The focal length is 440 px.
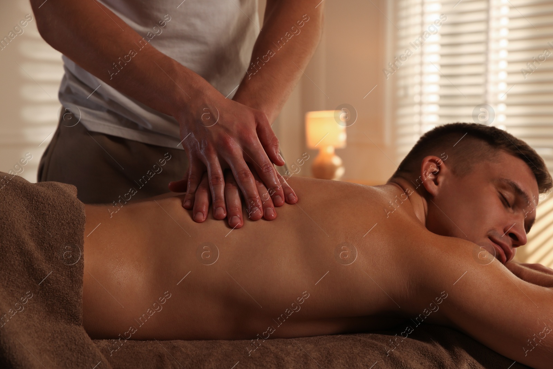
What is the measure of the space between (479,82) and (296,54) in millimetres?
2225

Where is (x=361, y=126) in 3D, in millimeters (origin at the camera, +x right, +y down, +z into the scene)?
(689, -467, 3562)

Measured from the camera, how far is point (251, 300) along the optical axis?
2.83 feet

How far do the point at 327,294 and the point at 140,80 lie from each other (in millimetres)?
655

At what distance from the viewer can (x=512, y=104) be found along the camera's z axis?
2859 mm

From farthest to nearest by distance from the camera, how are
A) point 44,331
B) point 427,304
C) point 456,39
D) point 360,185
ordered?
1. point 456,39
2. point 360,185
3. point 427,304
4. point 44,331

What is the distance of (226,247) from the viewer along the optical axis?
0.88 meters

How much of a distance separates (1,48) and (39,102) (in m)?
0.36

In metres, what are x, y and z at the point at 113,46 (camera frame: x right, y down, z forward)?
(-0.38, -0.32, 1.04)

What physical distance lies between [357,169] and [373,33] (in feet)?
3.59

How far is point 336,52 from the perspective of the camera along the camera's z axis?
3.70 m

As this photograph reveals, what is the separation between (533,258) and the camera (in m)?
2.58

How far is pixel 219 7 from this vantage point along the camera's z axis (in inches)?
52.0

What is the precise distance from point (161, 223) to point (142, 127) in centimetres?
49

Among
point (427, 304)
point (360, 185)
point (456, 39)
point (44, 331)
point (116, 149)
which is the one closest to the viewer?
point (44, 331)

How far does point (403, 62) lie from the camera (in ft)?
11.1

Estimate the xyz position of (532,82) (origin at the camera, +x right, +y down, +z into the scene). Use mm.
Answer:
(1628, -647, 2805)

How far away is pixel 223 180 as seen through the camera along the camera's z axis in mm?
950

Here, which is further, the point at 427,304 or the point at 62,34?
the point at 62,34

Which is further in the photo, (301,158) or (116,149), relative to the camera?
(301,158)

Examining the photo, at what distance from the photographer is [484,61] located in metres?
2.99

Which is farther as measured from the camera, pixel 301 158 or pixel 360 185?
pixel 301 158

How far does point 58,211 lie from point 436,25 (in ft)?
10.1
